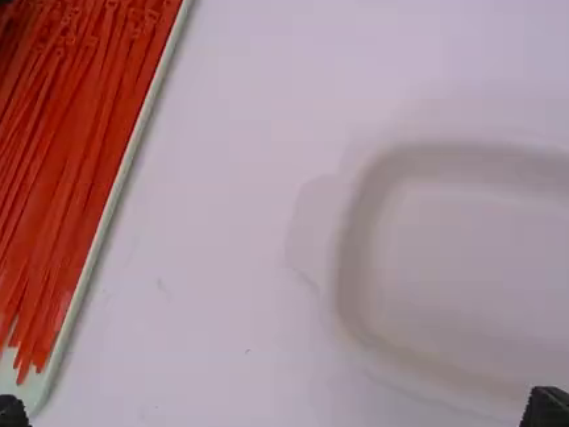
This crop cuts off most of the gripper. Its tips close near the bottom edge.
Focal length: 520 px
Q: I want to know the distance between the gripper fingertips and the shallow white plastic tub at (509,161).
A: ~9.9 in
